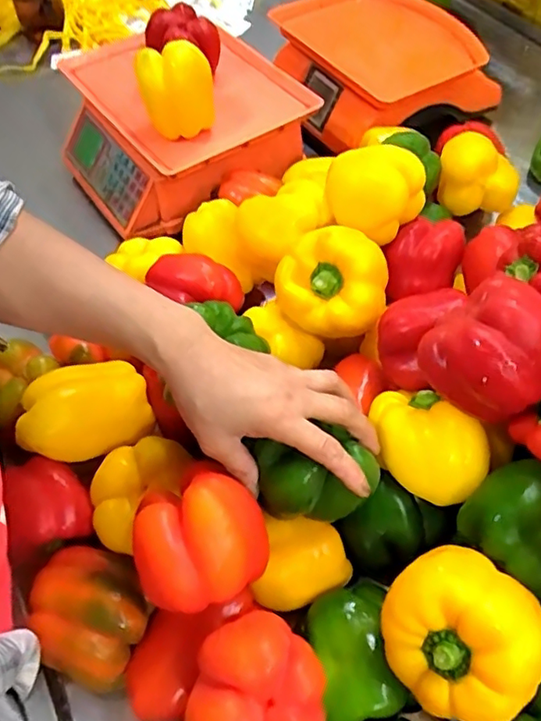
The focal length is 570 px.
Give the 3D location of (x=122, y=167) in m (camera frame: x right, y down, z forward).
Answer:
(-0.187, -0.245, 0.719)

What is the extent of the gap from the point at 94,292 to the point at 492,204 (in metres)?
0.482

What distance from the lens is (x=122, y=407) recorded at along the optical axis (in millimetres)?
513

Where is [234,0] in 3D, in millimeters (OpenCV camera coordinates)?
(-67, -672, 1047)

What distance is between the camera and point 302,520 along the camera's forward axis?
18.12 inches

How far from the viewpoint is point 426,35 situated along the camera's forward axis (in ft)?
2.797

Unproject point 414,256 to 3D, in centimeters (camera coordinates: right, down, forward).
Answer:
(14.8, -10.7, 57.6)

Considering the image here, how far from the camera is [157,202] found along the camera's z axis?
0.706m

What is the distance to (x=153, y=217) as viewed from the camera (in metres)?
0.717

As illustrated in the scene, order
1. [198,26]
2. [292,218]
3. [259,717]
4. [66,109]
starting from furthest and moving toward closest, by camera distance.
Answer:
[66,109], [198,26], [292,218], [259,717]

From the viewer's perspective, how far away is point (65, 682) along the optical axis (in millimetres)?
474

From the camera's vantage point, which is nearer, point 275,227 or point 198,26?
point 275,227

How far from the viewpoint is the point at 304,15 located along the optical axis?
96.0 centimetres

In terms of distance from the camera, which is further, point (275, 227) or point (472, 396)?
point (275, 227)

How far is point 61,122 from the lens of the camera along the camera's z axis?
1268mm

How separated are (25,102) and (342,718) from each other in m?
1.330

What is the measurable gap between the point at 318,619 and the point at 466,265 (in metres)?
0.365

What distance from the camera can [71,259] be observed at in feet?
1.302

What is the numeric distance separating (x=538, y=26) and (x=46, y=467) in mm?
1075

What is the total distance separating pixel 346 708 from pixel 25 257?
14.84 inches

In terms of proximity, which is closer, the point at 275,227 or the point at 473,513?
the point at 473,513

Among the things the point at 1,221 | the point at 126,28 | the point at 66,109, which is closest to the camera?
the point at 1,221

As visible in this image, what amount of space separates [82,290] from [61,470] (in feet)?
0.630
